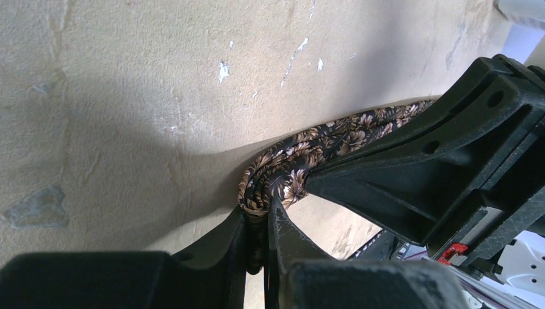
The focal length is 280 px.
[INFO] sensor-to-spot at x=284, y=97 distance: 15.7 cm
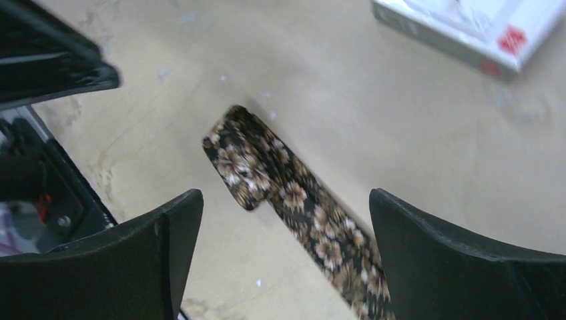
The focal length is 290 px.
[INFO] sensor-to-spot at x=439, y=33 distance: 20.0 cm
